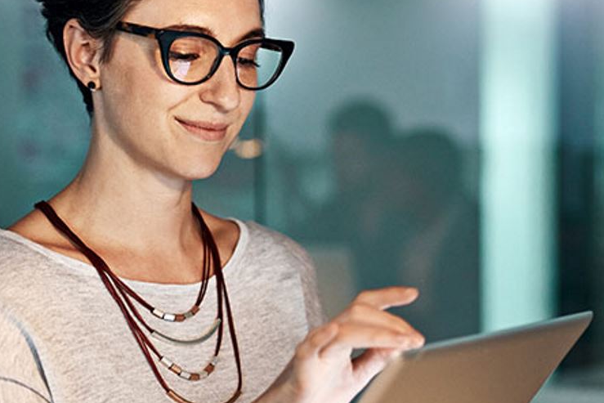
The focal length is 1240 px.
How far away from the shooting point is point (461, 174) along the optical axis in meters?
4.25

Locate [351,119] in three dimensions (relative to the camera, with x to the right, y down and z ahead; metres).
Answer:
(0.14, -0.24, 3.61)

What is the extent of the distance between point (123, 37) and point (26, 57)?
1.08 metres

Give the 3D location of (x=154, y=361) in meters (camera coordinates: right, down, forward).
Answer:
(-0.16, 0.18, 1.39)

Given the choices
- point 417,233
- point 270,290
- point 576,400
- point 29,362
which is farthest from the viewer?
point 417,233

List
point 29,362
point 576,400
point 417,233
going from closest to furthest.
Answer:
point 29,362, point 576,400, point 417,233

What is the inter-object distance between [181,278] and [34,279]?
0.21 meters

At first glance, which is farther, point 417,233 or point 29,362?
point 417,233

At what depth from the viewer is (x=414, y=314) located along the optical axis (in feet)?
12.8

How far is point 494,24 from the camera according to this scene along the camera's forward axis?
451 centimetres

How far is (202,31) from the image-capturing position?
136 centimetres

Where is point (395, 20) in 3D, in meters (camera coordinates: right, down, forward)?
(0.29, -0.56, 3.82)

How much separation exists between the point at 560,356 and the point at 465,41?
320cm

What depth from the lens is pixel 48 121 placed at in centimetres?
246

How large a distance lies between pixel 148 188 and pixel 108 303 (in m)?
0.15

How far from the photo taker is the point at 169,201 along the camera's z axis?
4.84ft

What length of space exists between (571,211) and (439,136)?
1.05 metres

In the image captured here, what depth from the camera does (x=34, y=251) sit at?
137 cm

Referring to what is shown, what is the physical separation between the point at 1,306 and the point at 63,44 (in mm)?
345

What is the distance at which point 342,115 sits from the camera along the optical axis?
11.7ft

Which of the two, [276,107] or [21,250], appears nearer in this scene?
[21,250]

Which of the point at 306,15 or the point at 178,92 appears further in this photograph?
the point at 306,15

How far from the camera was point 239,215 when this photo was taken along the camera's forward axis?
9.95ft
